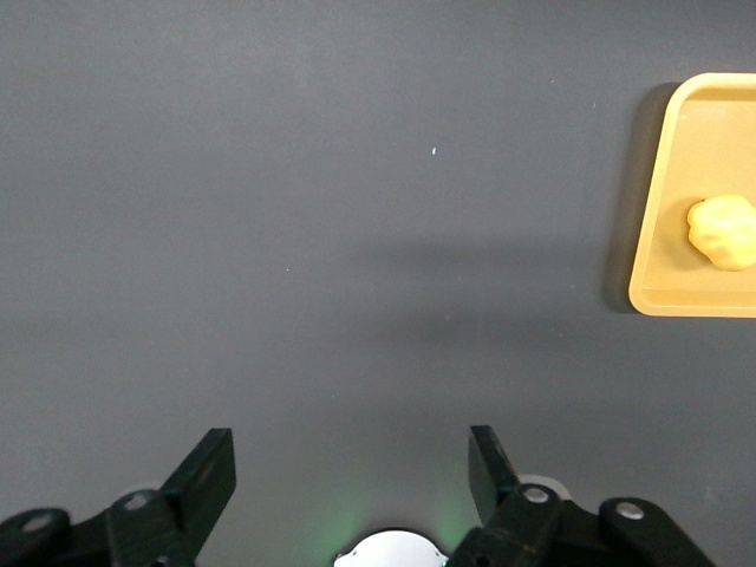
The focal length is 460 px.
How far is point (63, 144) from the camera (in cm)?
50.5
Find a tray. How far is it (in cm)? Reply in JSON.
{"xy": [706, 144], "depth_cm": 50.1}
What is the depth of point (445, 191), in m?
0.52
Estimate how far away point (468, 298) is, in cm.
56.4
